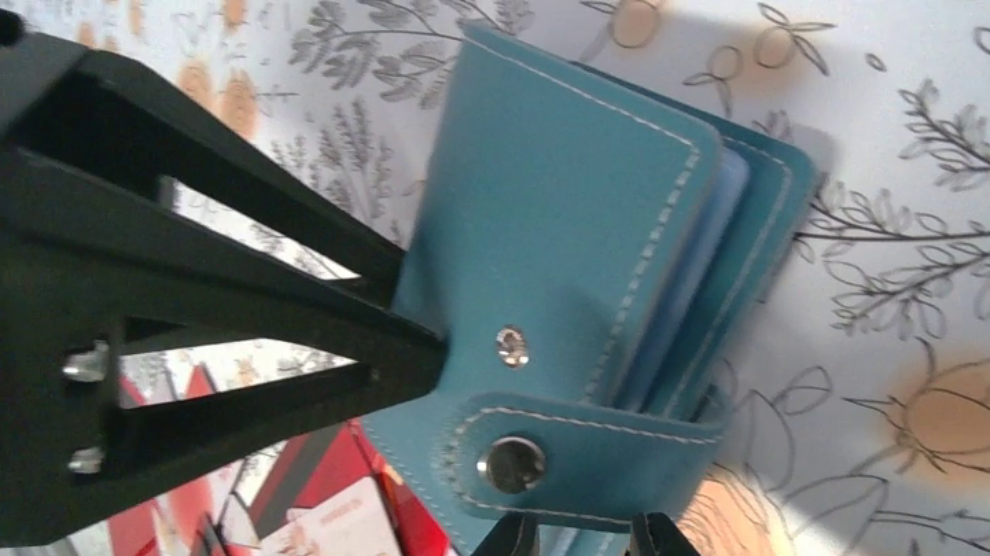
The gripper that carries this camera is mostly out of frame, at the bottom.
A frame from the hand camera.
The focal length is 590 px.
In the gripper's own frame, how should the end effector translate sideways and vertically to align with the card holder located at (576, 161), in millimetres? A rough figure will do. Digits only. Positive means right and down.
(-4, -55)
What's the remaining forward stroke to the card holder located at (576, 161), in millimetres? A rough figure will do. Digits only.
31
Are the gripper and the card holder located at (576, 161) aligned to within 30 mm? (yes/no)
No.
